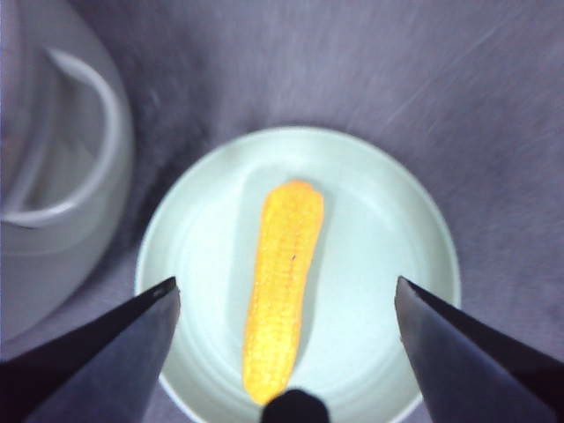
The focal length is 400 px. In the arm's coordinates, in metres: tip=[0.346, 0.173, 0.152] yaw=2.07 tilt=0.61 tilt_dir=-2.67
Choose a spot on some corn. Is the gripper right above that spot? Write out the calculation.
Corn: at (284, 285)
Going straight down, the gripper lands at: (282, 294)
Gap right in the image ≈ 0.001 m
Gap up in the image ≈ 0.006 m
Image right, in the arm's axes = (cos(yaw), sin(yaw)) = (cos(2.07), sin(2.07)) = (-0.479, 0.878)
Image up, in the arm's axes = (-sin(yaw), cos(yaw)) = (-0.878, -0.479)
Move = gap right · image right + gap up · image up = 0.001 · (-0.479, 0.878) + 0.006 · (-0.878, -0.479) = (-0.006, -0.002) m
Target = tip + move = (0.346, 0.173) + (-0.006, -0.002) = (0.340, 0.171) m
Distance to move = √((-0.006)² + (-0.002)²) = 0.006 m
Lined up (within 0.02 m)? 0.006 < 0.02, so yes
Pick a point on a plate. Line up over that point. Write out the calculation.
Plate: at (389, 239)
Going straight down, the gripper lands at: (282, 294)
Gap right in the image ≈ 0.074 m
Gap up in the image ≈ 0.040 m
Image right, in the arm's axes = (cos(yaw), sin(yaw)) = (cos(2.07), sin(2.07)) = (-0.479, 0.878)
Image up, in the arm's axes = (-sin(yaw), cos(yaw)) = (-0.878, -0.479)
Move = gap right · image right + gap up · image up = 0.074 · (-0.479, 0.878) + 0.040 · (-0.878, -0.479) = (-0.071, 0.046) m
Target = tip + move = (0.346, 0.173) + (-0.071, 0.046) = (0.275, 0.219) m
Distance to move = √((-0.071)² + 0.046²) = 0.085 m
Lined up before the move (within 0.02 m)? 0.085 ≥ 0.02, so no
